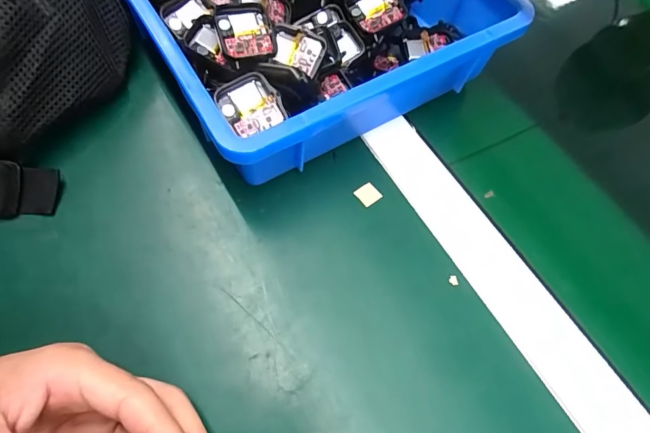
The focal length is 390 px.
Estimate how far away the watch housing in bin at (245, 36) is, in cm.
26.4
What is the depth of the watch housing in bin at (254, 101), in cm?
25.2
